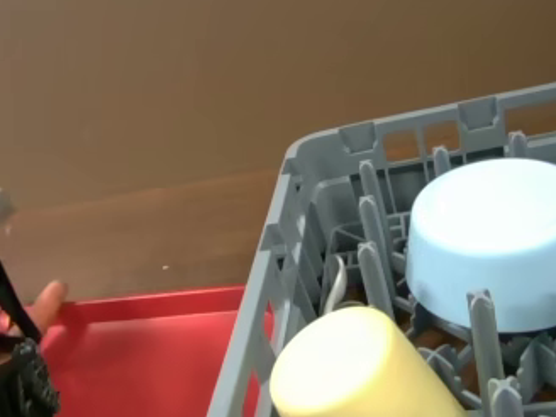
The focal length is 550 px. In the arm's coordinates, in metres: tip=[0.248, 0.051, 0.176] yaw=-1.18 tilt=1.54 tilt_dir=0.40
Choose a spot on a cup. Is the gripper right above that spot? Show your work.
Cup: pixel (370, 394)
Spot straight below the gripper: below the picture
Gap right in the picture ≈ -0.001 m
Gap up in the picture ≈ 0.073 m
Picture right, in the arm's axes = (cos(yaw), sin(yaw)) = (cos(-1.18), sin(-1.18)) = (0.381, -0.925)
Picture up, in the arm's axes = (-sin(yaw), cos(yaw)) = (0.925, 0.381)
Move = gap right * picture right + gap up * picture up = -0.001 * (0.381, -0.925) + 0.073 * (0.925, 0.381) = (0.067, 0.029) m
Goal = tip + move = (0.248, 0.051) + (0.067, 0.029) = (0.315, 0.080) m
Length of the move = sqrt(0.067^2 + 0.029^2) = 0.073 m
Lined up (within 0.02 m)? 0.073 >= 0.02, so no
